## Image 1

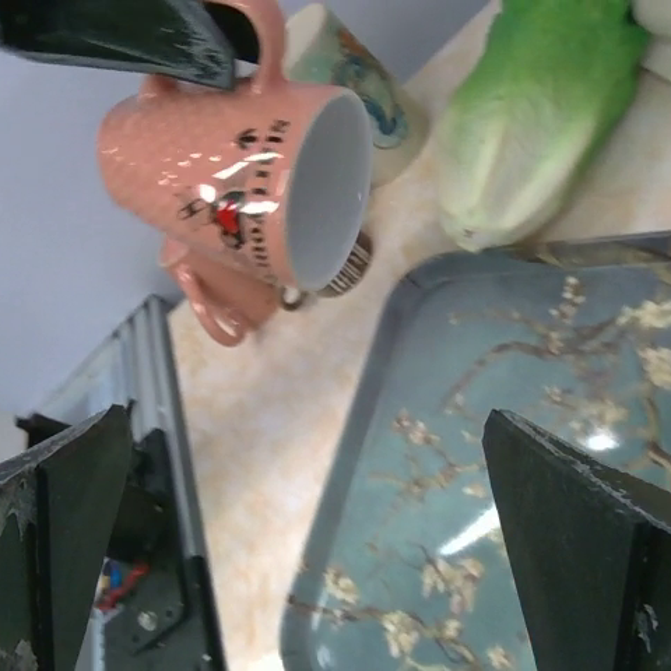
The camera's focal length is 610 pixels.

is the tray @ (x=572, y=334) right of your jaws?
yes
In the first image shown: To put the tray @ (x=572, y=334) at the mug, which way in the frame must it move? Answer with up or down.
up
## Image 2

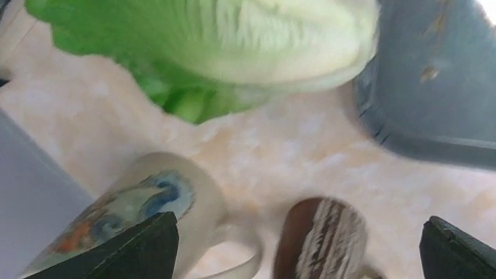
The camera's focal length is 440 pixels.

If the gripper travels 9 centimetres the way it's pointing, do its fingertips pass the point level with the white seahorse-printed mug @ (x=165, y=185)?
no
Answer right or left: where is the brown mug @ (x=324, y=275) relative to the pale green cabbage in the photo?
right
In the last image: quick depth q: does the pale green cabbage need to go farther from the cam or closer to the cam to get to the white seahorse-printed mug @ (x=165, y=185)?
farther
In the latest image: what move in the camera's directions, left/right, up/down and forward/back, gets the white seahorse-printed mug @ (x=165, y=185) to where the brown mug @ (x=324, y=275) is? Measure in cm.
right: 11.1 centimetres; down: 5.4 centimetres; back: 4.2 centimetres
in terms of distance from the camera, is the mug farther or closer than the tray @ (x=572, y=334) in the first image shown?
closer
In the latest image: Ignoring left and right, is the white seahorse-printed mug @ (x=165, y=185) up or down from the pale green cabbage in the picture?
down
